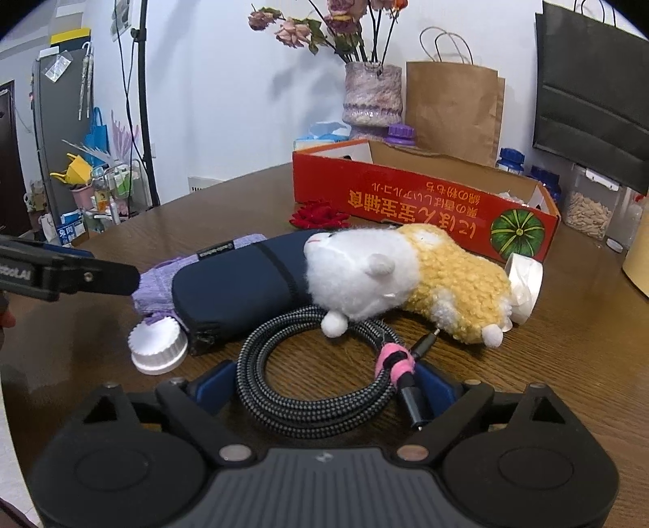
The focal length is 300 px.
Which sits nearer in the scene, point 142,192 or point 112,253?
point 112,253

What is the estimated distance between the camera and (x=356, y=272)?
0.506 feet

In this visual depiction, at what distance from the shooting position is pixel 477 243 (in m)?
0.287

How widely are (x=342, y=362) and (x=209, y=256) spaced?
0.398 feet

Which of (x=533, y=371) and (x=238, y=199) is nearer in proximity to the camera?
(x=533, y=371)

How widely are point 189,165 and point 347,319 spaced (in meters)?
1.285

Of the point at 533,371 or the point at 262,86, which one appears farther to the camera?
the point at 262,86

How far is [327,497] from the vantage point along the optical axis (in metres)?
0.043

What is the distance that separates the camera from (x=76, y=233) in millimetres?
1660

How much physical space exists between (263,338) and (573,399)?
0.209 m

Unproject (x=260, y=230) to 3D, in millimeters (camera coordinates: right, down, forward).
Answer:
(-72, -70, 323)

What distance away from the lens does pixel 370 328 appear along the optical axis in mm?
168

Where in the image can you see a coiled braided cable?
(251, 365)

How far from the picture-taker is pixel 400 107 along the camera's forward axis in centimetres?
54.5

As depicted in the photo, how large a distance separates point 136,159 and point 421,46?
5.223 feet

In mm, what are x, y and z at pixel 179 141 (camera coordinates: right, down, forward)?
(-649, -673, 1108)

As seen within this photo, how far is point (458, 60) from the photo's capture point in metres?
0.458

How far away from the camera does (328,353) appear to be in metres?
0.180
